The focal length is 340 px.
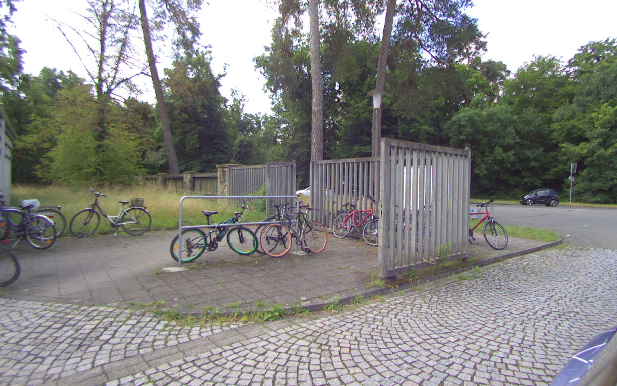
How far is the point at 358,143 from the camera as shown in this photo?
38.7 m

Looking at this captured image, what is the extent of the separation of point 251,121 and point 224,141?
29173 mm

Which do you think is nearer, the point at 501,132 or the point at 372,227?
the point at 372,227

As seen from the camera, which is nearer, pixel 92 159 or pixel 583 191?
pixel 92 159

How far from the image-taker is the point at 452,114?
44.8 metres

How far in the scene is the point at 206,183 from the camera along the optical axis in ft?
63.0

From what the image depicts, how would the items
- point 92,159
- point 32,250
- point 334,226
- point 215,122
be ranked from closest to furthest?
point 32,250, point 334,226, point 92,159, point 215,122

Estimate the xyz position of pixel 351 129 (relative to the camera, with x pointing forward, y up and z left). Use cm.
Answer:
(3914, 707, -503)

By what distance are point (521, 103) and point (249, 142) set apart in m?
38.8

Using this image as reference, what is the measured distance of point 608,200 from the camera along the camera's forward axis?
3635cm

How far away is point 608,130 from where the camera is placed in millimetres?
34963

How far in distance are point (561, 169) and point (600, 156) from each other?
14.9 ft

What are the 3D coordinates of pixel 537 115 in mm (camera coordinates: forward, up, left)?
(41573, 9277, -28329)

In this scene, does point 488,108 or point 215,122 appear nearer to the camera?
point 488,108

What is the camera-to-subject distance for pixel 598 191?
3677 centimetres

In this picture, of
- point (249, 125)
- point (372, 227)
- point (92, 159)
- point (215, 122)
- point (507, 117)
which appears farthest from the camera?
point (249, 125)

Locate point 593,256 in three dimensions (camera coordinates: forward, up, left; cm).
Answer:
(825, -150, -698)

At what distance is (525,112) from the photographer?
45.9 meters

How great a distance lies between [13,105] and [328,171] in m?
38.4

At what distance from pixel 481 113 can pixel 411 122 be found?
7530 millimetres

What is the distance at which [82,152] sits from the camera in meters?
25.0

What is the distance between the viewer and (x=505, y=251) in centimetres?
800

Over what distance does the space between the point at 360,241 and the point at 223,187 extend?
9255 millimetres
